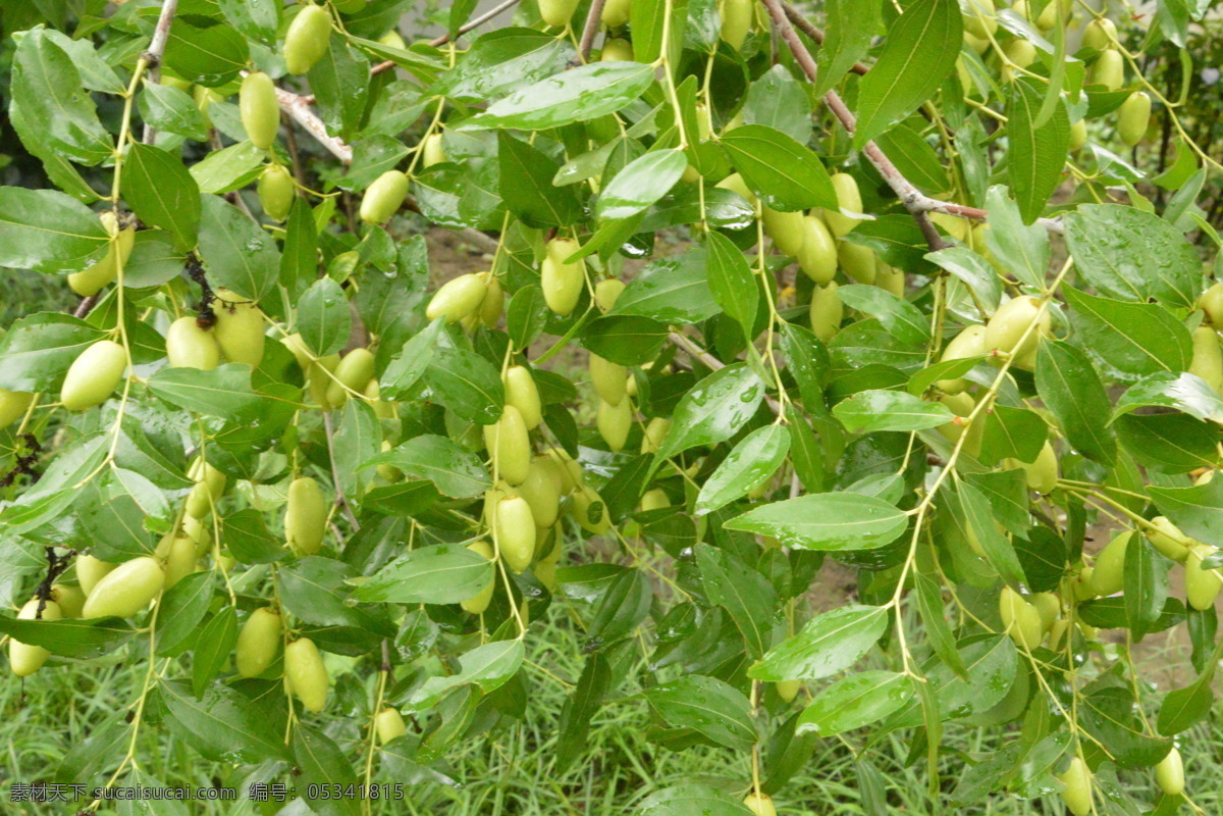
[INFO] farther target (the green leaf at pixel (569, 97), the green jujube fruit at pixel (124, 589)): the green jujube fruit
[INFO] the surface at (331, 592) distance from viewpoint: 62 centimeters
[INFO] the surface at (627, 335) depth (from camera): 59 centimeters
[INFO] the surface at (833, 375) depth: 59 centimeters
[INFO] the surface at (459, 480) range from camera: 56 centimeters
[INFO] 3D dist the green jujube fruit at pixel (124, 589) to the surface at (627, 335): 21 centimeters
[INFO] estimated 3D distance, the green leaf at pixel (569, 97) to the surface at (833, 375): 19 centimeters
[INFO] real distance the surface at (459, 480) to the surface at (331, 592): 10 centimeters
